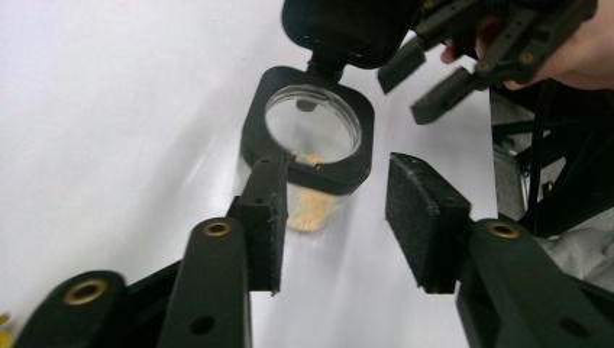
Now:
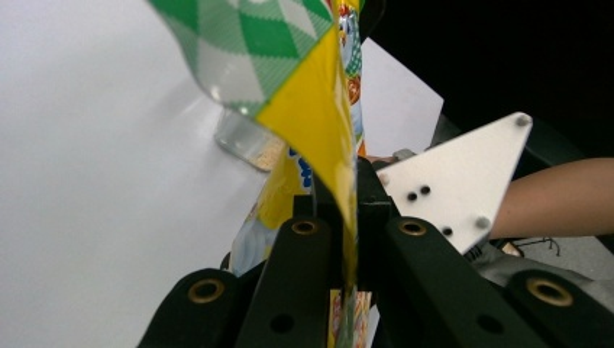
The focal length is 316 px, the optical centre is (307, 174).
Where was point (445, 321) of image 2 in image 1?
on the gripper
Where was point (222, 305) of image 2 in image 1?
on the gripper
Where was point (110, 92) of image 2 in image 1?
[85, 184]
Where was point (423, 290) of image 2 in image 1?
on the gripper
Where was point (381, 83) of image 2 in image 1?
hidden
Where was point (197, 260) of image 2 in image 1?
out of view
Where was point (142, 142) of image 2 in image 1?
[142, 243]
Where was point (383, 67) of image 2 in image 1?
hidden
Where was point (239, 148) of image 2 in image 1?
hidden
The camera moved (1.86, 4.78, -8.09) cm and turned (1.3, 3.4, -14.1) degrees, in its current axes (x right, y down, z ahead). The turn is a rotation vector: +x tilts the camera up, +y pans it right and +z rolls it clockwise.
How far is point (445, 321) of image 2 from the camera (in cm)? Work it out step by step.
Match in image 1: it moves with the camera, so can't triangulate
Depth ≈ 4.8 cm
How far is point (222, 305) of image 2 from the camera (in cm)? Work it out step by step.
Match in image 1: it moves with the camera, so can't triangulate
Depth ≈ 5.5 cm
